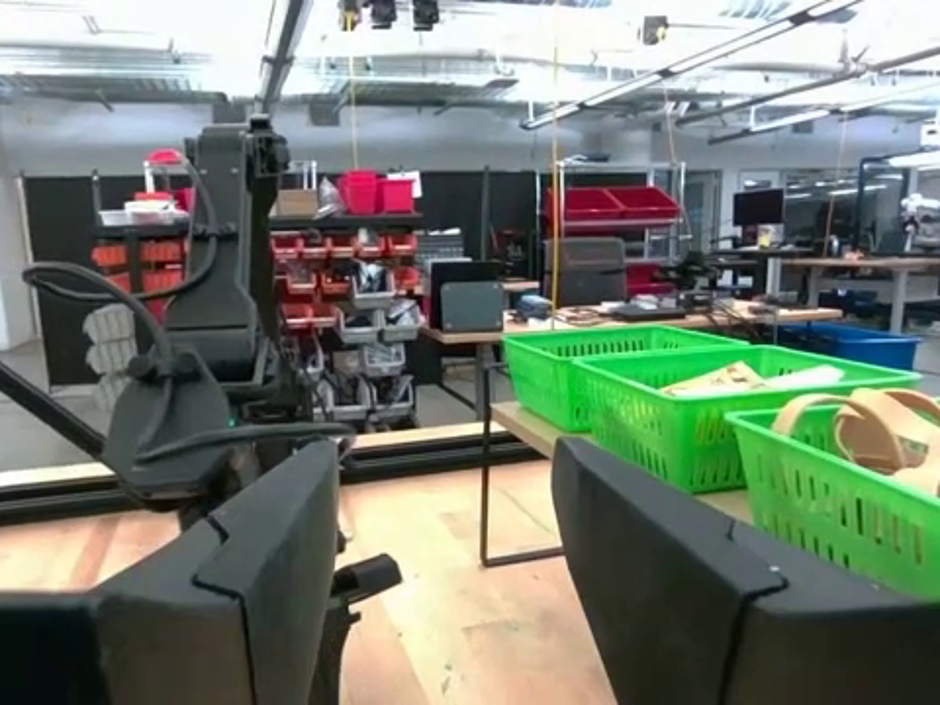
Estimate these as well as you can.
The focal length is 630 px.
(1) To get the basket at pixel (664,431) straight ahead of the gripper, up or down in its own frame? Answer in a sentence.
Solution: In the end effector's frame, pointing straight at the basket at pixel (664,431) requires the gripper to move down.
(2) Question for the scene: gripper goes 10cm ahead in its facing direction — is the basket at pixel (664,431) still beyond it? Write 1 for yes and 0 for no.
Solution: 1
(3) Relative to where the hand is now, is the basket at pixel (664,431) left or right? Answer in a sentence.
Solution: Relative to the gripper, the basket at pixel (664,431) is on the right.
